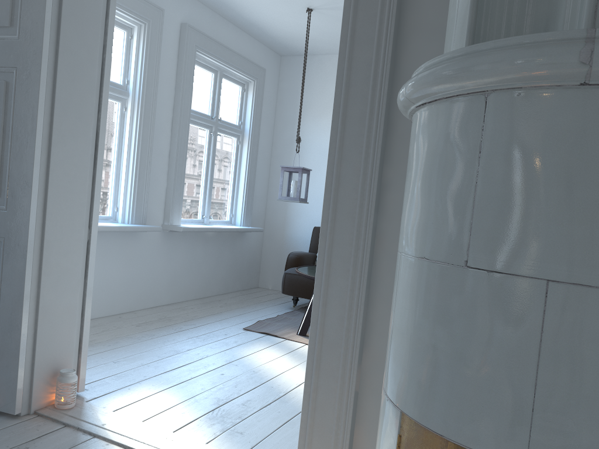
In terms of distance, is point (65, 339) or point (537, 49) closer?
point (537, 49)

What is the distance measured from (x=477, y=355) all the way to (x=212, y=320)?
12.0 feet

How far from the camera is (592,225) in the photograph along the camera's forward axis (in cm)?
82

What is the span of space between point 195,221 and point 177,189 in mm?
565

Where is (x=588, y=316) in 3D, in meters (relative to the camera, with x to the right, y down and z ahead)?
(0.46, 0.13, 0.82)

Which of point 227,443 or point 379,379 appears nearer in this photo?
point 379,379

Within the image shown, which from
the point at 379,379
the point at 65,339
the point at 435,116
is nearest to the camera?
the point at 435,116

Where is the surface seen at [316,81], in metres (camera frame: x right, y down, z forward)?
(0.19, -1.78, 6.04)

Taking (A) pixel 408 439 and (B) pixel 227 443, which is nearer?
(A) pixel 408 439

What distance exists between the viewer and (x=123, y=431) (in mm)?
2176

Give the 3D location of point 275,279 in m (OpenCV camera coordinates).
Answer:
(-0.29, 0.55, 6.27)

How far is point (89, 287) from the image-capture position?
8.21 ft

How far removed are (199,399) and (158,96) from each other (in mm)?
2777

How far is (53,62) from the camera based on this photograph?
2204 mm

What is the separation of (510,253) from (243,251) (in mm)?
5180

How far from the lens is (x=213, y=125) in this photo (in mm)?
5215

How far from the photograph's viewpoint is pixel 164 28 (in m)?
4.39

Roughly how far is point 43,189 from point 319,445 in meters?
1.56

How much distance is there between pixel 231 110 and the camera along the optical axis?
5561mm

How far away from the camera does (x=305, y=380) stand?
1.67m

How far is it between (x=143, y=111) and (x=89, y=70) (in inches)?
73.6

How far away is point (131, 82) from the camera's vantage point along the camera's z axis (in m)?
4.14

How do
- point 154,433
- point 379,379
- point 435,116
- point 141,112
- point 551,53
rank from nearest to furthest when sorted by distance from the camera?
point 551,53, point 435,116, point 379,379, point 154,433, point 141,112
